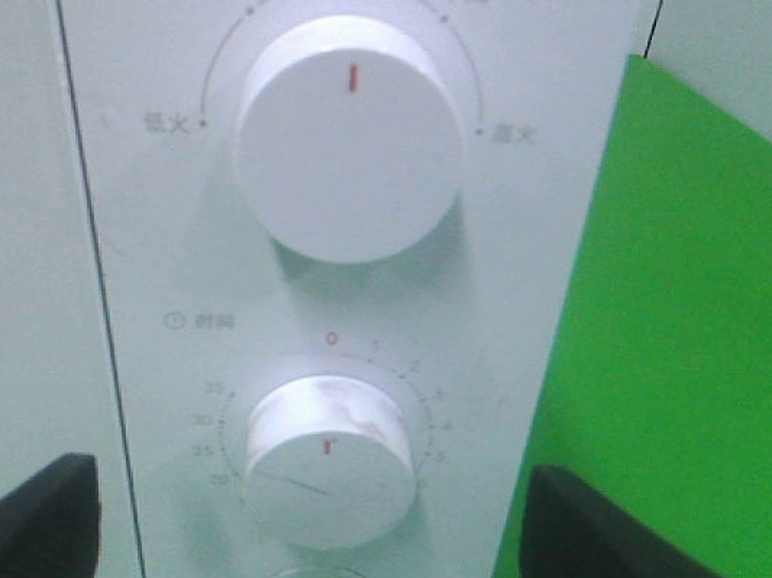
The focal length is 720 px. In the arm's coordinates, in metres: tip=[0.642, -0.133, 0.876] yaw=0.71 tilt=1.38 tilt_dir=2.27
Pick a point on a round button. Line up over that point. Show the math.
Round button: at (349, 133)
Going straight down, the gripper lands: below the picture
Offset right in the picture ≈ 0.001 m
Offset up in the picture ≈ 0.026 m
Picture right, in the arm's axes = (cos(yaw), sin(yaw)) = (cos(0.71), sin(0.71)) = (0.758, 0.652)
Picture up, in the arm's axes = (-sin(yaw), cos(yaw)) = (-0.652, 0.758)
Move = offset right × picture right + offset up × picture up = 0.001 × (0.758, 0.652) + 0.026 × (-0.652, 0.758) = (-0.016, 0.020) m
Target = tip + move = (0.642, -0.133) + (-0.016, 0.020) = (0.626, -0.113) m
Distance to move = √((-0.016)² + 0.020²) = 0.026 m
Lined up already (within 0.02 m)? 0.026 ≥ 0.02, so no
